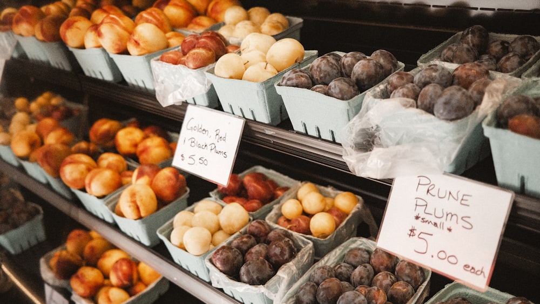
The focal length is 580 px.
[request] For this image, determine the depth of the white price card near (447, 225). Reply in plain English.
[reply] Its depth is about 67.2 cm.
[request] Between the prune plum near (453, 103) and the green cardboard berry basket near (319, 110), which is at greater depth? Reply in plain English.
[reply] the green cardboard berry basket
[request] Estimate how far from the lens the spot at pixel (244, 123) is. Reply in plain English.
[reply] Roughly 87.7 cm from the viewpoint.
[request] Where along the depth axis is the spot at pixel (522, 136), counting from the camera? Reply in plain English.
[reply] Roughly 59.4 cm.
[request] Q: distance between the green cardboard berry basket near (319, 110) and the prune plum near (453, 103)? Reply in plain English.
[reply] Roughly 17.9 cm in a straight line.
